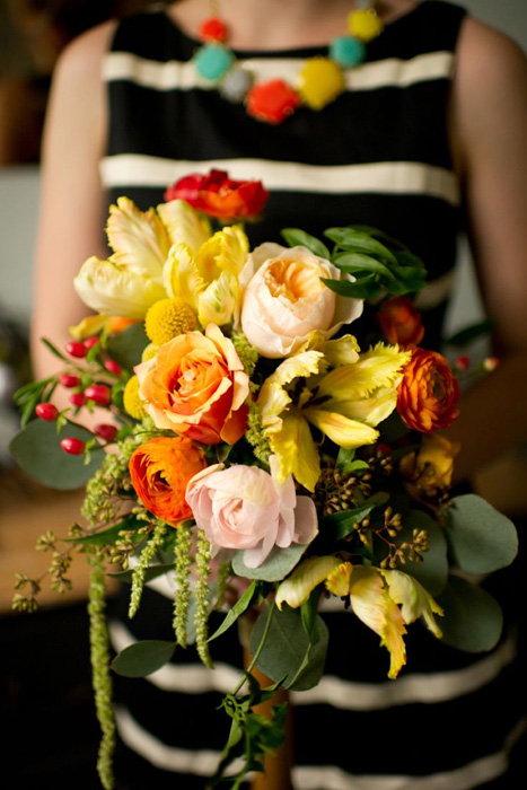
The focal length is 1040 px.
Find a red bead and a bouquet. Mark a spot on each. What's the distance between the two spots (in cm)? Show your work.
Red bead: at (272, 101), depth ≈ 90.1 cm
Bouquet: at (260, 450), depth ≈ 59.4 cm
Offset in the image plane ≈ 28.7 cm
Depth offset = 90.1 − 59.4 = 30.7 cm
Distance = √(offset in the image plane² + depth offset²) = √(28.7² + 30.7²) = 42.0 cm
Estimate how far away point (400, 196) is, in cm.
88.3
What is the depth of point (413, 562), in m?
0.643
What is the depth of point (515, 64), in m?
0.867
